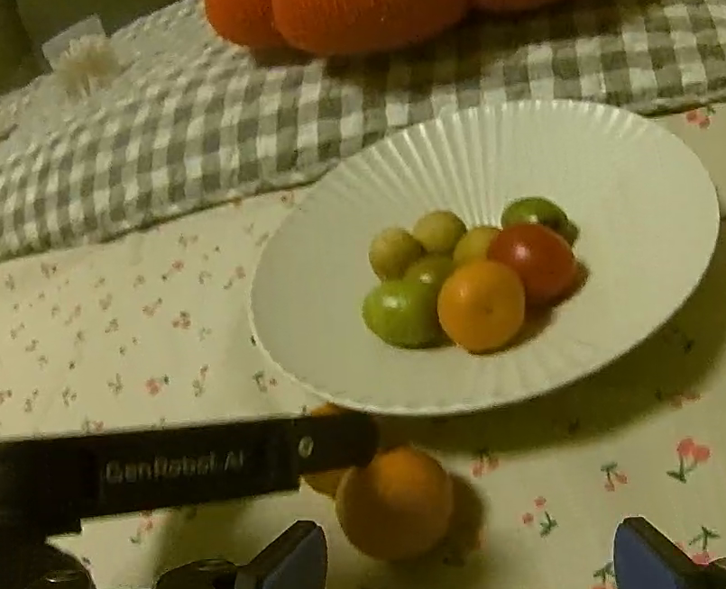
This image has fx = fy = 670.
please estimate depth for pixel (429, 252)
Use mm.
~320mm
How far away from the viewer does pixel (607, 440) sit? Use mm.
~230mm
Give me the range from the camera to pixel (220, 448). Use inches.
~6.6in
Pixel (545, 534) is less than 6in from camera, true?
no
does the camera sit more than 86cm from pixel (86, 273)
no
